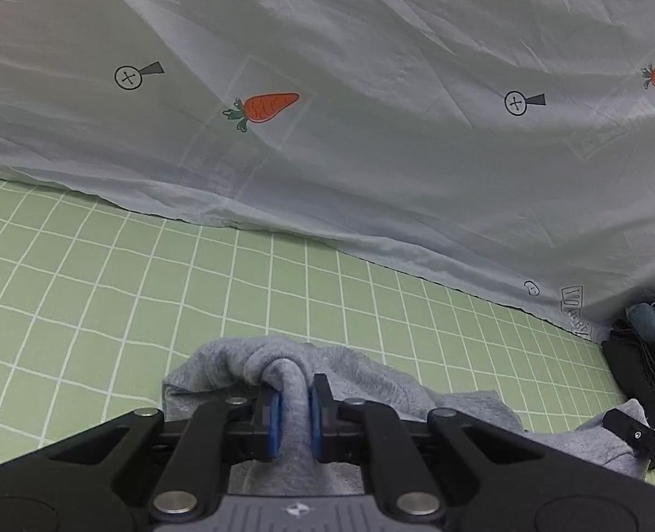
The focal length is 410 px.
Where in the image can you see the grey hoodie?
(369, 389)

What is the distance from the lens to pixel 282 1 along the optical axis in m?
0.304

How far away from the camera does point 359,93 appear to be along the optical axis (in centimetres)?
37.7

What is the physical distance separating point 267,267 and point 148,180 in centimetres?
15.5

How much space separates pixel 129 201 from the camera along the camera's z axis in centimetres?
38.4

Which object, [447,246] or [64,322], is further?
[447,246]

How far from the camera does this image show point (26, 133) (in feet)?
1.096

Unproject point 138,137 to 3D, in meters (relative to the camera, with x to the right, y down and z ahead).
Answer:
(-0.191, -0.134, 0.375)

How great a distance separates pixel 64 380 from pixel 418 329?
0.341m

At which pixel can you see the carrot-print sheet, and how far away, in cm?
[298, 50], 34.0 cm

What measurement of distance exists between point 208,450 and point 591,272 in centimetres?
63.8

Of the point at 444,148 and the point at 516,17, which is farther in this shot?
the point at 444,148

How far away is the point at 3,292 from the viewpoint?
255mm

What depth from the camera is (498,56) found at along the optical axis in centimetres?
35.0

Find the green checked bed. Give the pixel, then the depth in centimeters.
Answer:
(22,304), 25.8 centimeters

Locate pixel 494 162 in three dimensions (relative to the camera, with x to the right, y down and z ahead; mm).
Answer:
(197, -121, 444)

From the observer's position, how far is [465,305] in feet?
1.647

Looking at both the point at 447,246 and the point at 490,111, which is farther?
the point at 447,246

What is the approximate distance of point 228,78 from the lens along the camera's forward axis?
1.143 feet

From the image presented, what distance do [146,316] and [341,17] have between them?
0.310 metres
